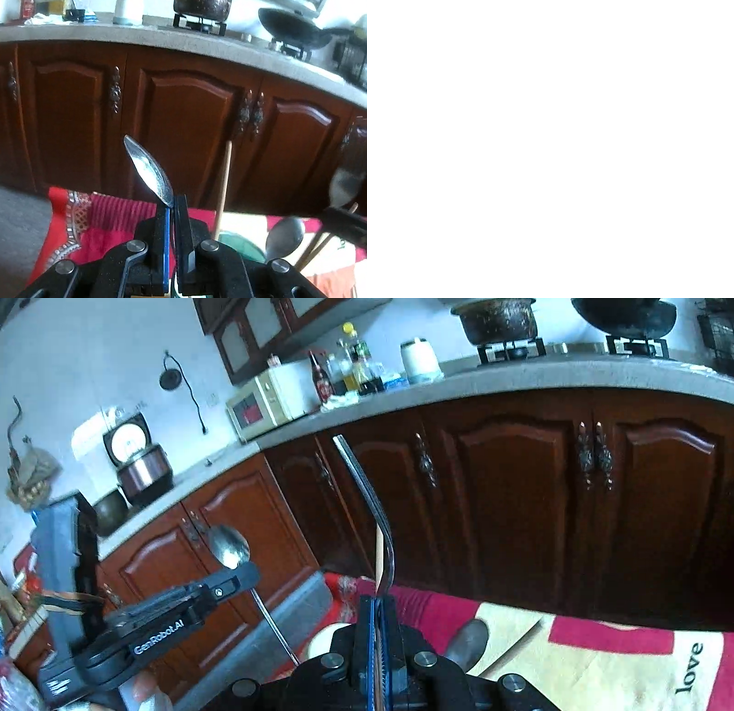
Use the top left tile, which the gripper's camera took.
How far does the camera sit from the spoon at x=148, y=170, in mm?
The depth is 109 mm.
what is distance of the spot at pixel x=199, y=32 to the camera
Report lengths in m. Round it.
Depth: 0.68 m.
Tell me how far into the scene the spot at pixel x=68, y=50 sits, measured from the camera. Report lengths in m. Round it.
0.57 m or so.
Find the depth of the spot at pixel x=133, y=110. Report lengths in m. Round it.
Estimated at 0.68 m.
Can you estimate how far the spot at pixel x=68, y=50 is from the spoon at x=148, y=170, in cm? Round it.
It comes to 64 cm.
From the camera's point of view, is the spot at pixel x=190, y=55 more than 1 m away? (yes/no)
No
